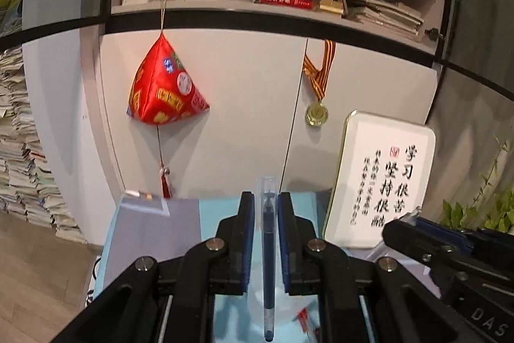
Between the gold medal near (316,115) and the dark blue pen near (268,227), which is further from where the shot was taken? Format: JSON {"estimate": "gold medal"}
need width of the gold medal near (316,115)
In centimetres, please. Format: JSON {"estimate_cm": 6.7}
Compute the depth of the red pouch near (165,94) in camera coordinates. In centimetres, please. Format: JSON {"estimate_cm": 40.2}
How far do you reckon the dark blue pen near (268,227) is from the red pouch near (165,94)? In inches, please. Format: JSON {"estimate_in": 14.6}
